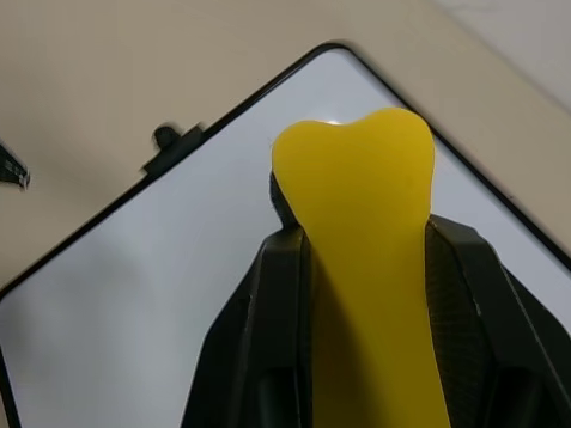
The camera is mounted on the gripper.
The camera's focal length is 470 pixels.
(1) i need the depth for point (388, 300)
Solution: approximately 3.7 in
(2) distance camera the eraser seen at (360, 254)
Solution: approximately 3.8 in
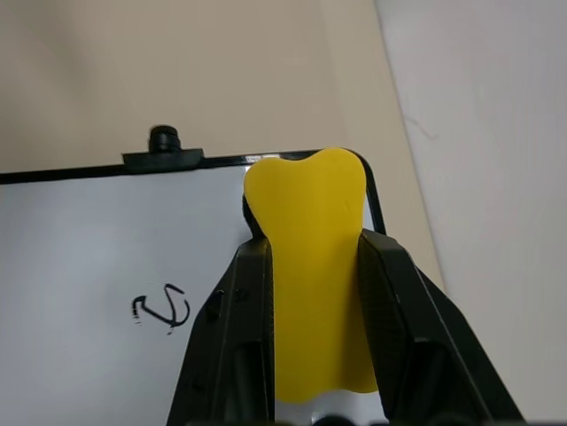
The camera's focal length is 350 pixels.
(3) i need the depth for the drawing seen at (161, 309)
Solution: approximately 5.0 in
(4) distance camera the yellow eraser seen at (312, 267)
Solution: approximately 3.7 in
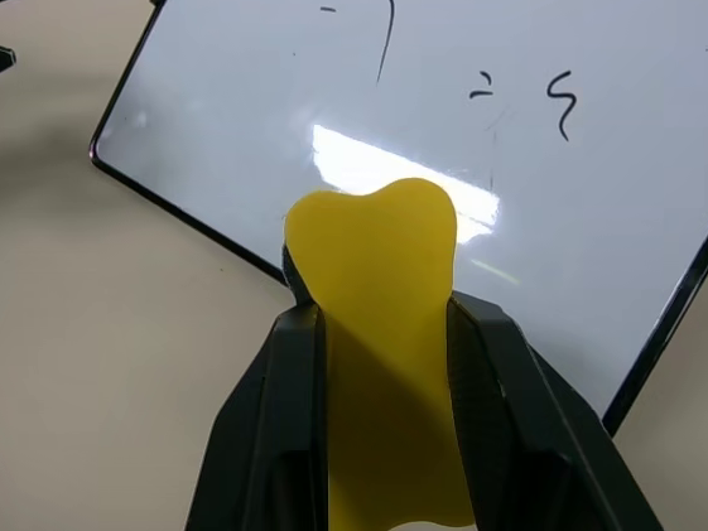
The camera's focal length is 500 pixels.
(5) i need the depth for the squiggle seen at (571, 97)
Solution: approximately 7.2 in
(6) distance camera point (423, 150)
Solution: approximately 7.9 in
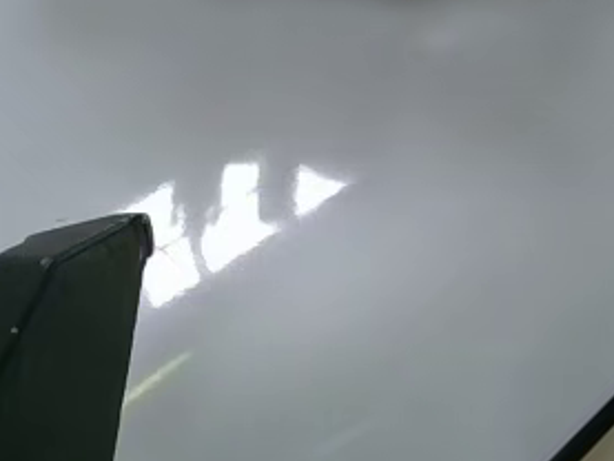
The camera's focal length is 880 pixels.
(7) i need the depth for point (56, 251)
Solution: approximately 3.3 in
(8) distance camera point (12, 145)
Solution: approximately 6.7 in
